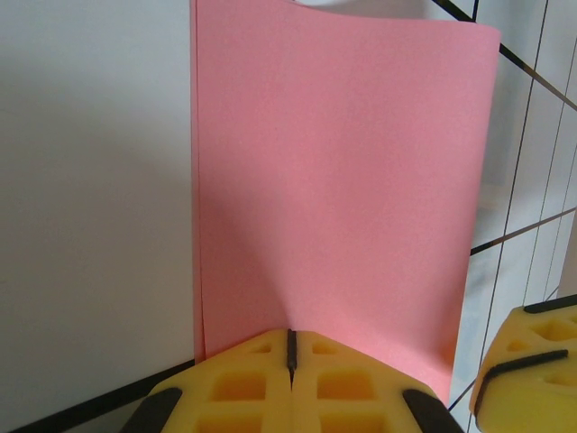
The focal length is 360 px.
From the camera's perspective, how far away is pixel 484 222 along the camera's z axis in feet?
0.638

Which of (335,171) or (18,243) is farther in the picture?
(335,171)

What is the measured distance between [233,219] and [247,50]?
0.114 ft

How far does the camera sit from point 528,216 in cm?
26.4

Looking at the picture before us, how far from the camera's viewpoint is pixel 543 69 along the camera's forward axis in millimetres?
220

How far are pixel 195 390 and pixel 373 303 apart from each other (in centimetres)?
7.5

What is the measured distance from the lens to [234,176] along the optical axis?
0.075 m

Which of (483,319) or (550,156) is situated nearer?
(483,319)

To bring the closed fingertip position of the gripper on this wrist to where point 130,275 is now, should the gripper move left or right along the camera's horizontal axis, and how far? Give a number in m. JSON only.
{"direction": "left", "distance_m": 0.029}

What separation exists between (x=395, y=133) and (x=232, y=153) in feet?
0.199

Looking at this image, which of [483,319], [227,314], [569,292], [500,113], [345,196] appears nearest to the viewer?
[227,314]

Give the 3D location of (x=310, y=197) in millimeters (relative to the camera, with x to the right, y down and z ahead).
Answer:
(6, -6, 92)

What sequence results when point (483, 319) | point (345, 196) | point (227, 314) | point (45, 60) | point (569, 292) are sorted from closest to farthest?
1. point (45, 60)
2. point (227, 314)
3. point (345, 196)
4. point (483, 319)
5. point (569, 292)

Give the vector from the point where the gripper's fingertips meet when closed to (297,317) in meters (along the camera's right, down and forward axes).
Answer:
(0.001, -0.007, 0.003)

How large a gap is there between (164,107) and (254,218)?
0.031 metres

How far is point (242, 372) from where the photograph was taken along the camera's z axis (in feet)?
0.234

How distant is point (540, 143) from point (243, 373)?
273 mm

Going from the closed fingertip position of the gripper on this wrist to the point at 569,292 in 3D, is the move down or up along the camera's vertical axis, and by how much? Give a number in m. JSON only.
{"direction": "down", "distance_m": 0.067}

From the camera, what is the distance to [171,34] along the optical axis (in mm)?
61

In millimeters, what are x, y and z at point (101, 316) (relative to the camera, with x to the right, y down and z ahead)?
(-32, 17, 61)

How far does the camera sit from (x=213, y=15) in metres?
0.065

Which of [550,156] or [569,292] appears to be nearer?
[550,156]

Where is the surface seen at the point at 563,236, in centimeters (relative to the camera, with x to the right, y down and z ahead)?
(30.8, 2.0, 39.3)

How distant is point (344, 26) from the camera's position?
0.289 ft

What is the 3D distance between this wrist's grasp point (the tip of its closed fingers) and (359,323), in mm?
35

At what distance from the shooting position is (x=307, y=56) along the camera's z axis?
0.271 feet

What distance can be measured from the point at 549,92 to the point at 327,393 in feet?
0.881
